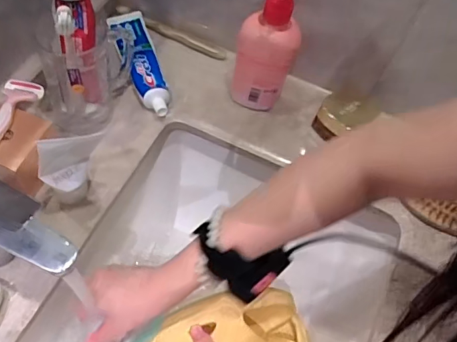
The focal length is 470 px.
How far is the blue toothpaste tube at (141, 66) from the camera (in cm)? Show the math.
Edge pixels: (123, 14), (159, 116)
Real size ≈ 14.5 cm
Size in the image = √((159 − 123)² + (116 − 14)²) = 108 px
Depth = focal length × real size ÷ size in the image = 470 × 14.5 ÷ 108 = 63.1 cm
